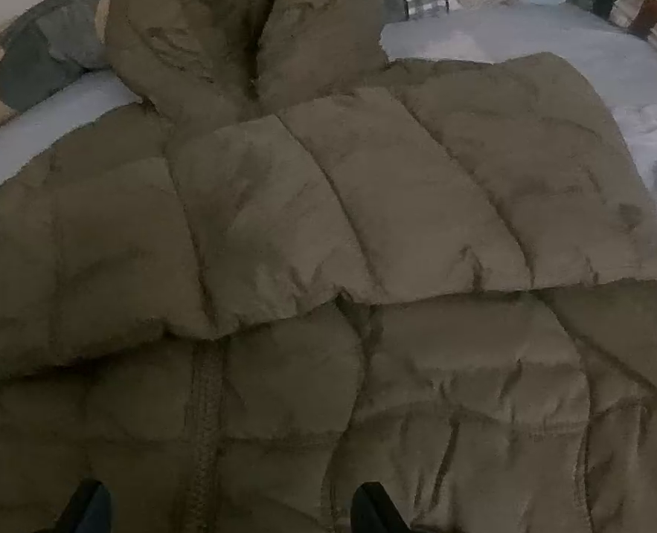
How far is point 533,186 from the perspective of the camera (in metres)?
0.218

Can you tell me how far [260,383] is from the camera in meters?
0.182

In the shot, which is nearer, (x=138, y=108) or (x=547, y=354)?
(x=547, y=354)

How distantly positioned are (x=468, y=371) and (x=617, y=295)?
9.6 cm

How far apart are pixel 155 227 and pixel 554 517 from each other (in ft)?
0.732

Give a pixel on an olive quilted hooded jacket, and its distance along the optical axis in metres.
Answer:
(312, 339), 0.192 metres

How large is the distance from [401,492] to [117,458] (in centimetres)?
12.1

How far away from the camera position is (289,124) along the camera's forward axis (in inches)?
10.68

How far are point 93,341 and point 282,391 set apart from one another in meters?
0.089

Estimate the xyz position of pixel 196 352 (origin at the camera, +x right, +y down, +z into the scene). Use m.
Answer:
(-0.060, 0.039, 0.197)

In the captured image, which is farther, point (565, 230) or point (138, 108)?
point (138, 108)

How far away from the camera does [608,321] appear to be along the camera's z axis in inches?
7.16

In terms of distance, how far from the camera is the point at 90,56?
529 mm

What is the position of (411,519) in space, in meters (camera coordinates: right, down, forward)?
(0.031, 0.081, 0.133)

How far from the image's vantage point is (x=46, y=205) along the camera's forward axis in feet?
0.799

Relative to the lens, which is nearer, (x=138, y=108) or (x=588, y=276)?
(x=588, y=276)

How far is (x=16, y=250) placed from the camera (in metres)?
0.217

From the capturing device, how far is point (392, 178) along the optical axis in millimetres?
227
